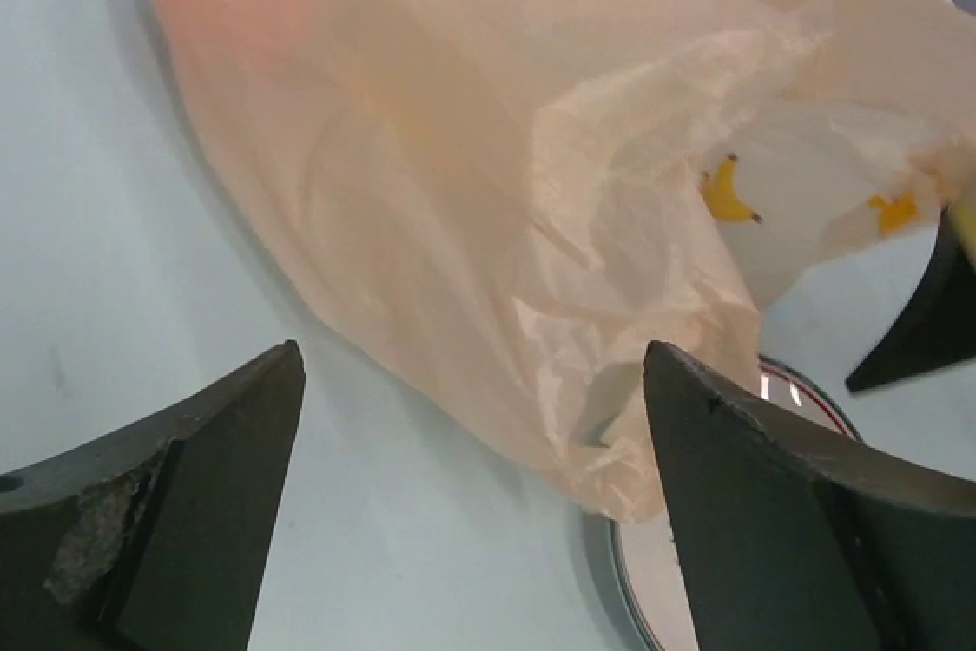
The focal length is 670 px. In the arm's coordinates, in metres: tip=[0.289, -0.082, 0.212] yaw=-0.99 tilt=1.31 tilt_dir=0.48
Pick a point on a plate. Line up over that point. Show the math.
Plate: pixel (643, 552)
Going straight down, the gripper lands at: (332, 470)
Offset right in the picture ≈ 0.166 m
Offset up in the picture ≈ -0.036 m
Picture right, in the arm's axes = (cos(yaw), sin(yaw)) = (cos(-0.99), sin(-0.99)) = (0.549, -0.836)
Picture up, in the arm's axes = (-sin(yaw), cos(yaw)) = (0.836, 0.549)
Move = offset right × picture right + offset up × picture up = 0.166 × (0.549, -0.836) + (-0.036) × (0.836, 0.549) = (0.061, -0.159) m
New position = tip + move = (0.289, -0.082) + (0.061, -0.159) = (0.350, -0.241) m
Distance to move = √(0.061² + (-0.159)²) = 0.170 m
Lined up before moving (within 0.02 m)? 0.170 ≥ 0.02, so no
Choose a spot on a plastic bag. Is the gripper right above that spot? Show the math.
Plastic bag: pixel (539, 113)
Going straight down, the gripper lands at: (332, 470)
Offset right in the picture ≈ 0.046 m
Offset up in the picture ≈ 0.112 m
Picture right, in the arm's axes = (cos(yaw), sin(yaw)) = (cos(-0.99), sin(-0.99)) = (0.549, -0.836)
Picture up, in the arm's axes = (-sin(yaw), cos(yaw)) = (0.836, 0.549)
Move = offset right × picture right + offset up × picture up = 0.046 × (0.549, -0.836) + 0.112 × (0.836, 0.549) = (0.119, 0.023) m
New position = tip + move = (0.289, -0.082) + (0.119, 0.023) = (0.408, -0.059) m
Distance to move = √(0.119² + 0.023²) = 0.121 m
Lined up (within 0.02 m)? 0.121 ≥ 0.02, so no
